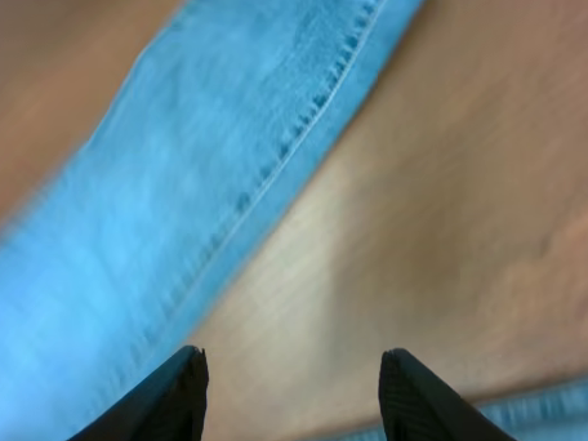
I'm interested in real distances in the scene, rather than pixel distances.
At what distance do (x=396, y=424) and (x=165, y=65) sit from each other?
0.346 meters

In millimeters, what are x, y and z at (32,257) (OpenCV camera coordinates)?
(-234, 33, 371)

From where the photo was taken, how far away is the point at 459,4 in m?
0.327

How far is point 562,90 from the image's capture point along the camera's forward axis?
31.9cm

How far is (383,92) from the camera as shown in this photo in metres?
0.334

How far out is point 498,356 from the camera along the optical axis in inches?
12.77

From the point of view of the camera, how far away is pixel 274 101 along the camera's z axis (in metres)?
0.344

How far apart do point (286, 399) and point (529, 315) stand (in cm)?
20.2

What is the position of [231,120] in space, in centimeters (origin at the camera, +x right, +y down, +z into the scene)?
(-5.2, -8.4, 34.8)

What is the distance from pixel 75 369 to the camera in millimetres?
366

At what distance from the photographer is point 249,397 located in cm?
34.8

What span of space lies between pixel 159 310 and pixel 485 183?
28.6cm

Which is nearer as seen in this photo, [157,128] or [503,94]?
[503,94]

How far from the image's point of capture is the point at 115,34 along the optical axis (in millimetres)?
360

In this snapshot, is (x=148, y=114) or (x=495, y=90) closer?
(x=495, y=90)

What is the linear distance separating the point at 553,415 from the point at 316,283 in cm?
20.6

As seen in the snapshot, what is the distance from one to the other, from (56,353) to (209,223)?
0.599 ft

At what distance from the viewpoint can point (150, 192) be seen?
35.7cm

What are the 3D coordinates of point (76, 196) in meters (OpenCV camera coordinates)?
(-0.192, -0.021, 0.366)

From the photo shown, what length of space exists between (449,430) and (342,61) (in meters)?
0.321
